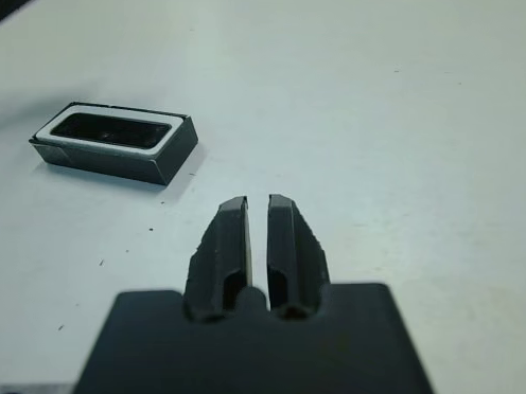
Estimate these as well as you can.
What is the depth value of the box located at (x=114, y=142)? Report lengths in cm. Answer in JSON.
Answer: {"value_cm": 20.6}
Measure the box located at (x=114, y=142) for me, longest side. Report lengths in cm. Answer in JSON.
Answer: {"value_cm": 10.9}
